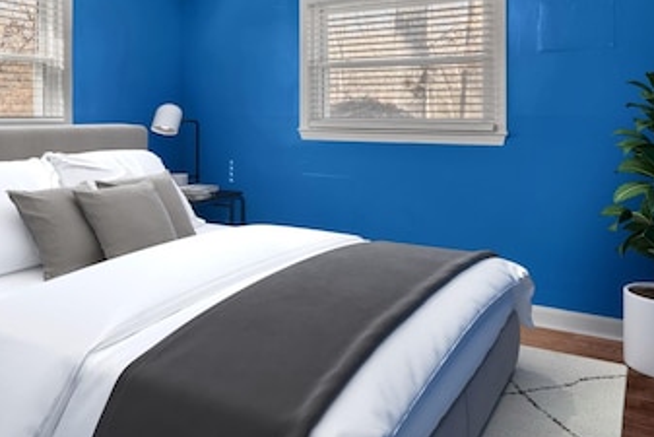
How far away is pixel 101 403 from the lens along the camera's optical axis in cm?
161

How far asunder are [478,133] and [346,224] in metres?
1.10

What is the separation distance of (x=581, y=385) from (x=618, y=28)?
1.88 metres

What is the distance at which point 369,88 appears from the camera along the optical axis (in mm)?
4135

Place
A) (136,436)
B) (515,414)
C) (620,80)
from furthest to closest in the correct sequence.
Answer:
1. (620,80)
2. (515,414)
3. (136,436)

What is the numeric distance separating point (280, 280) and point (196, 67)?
2924mm

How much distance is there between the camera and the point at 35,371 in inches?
67.8

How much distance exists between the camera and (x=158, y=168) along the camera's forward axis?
365cm

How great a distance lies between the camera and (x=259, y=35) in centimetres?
442

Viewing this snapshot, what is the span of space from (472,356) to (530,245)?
173cm

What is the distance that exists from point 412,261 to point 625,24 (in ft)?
6.27

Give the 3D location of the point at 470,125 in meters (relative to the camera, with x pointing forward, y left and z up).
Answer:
(3.79, -0.88, 0.58)

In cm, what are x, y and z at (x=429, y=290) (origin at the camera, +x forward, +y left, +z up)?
(222, -36, -25)

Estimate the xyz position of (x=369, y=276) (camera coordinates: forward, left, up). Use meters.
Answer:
(2.33, -0.16, -0.21)

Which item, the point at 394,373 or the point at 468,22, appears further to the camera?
the point at 468,22

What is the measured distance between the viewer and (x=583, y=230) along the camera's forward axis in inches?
140

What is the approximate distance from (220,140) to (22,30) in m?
1.62

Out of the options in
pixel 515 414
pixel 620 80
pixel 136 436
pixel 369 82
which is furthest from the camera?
pixel 369 82

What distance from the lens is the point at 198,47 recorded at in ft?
15.3

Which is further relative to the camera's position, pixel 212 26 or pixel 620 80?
pixel 212 26

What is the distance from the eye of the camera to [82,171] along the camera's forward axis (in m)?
3.18

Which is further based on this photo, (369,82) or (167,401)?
(369,82)

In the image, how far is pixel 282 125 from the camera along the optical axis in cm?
443
